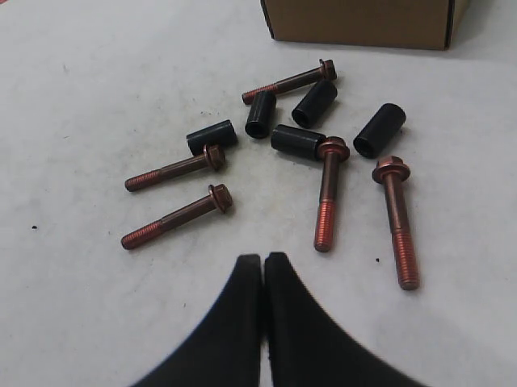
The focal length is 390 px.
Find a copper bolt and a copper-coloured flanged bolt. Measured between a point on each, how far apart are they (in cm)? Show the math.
Copper bolt: at (325, 72), depth ~ 29.1 cm
Copper-coloured flanged bolt: at (212, 157), depth ~ 26.5 cm
Offset in the image plane ~ 10.2 cm
Depth offset = 29.1 - 26.5 = 2.6 cm
Distance = sqrt(offset in the image plane**2 + depth offset**2) = sqrt(10.2**2 + 2.6**2) = 10.5 cm
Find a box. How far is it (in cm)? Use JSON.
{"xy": [392, 23], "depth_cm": 30.0}
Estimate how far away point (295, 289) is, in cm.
9.1
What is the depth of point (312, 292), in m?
0.20
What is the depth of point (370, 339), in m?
0.18
